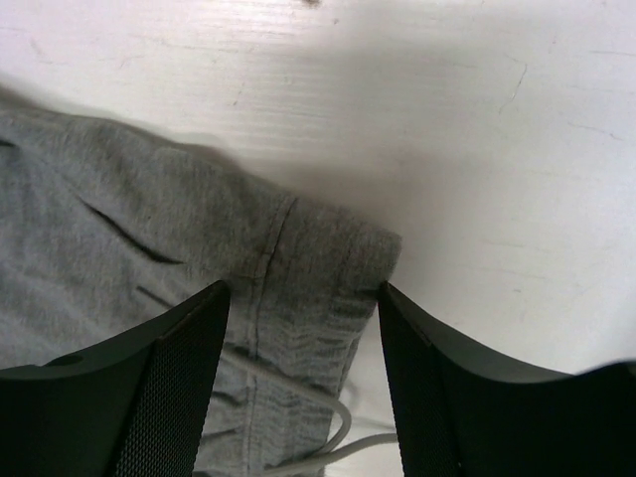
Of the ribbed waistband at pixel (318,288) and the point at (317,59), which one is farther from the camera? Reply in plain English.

Of the point at (317,59) and the ribbed waistband at pixel (318,288), the one farther from the camera is the ribbed waistband at pixel (318,288).

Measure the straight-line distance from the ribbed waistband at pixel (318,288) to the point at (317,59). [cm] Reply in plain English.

The actual distance between the ribbed waistband at pixel (318,288) and the point at (317,59) is close to 9.1 centimeters.

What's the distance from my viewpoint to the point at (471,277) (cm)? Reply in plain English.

The point at (471,277) sits 17.6 centimeters from the camera.

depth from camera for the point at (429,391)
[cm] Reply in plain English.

The z-distance from the camera to the point at (429,391) is 8.1 centimeters.

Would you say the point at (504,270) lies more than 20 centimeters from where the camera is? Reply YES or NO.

NO

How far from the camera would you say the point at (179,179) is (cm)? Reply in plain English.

From where the picture was taken, the point at (179,179) is about 15.6 centimeters away.

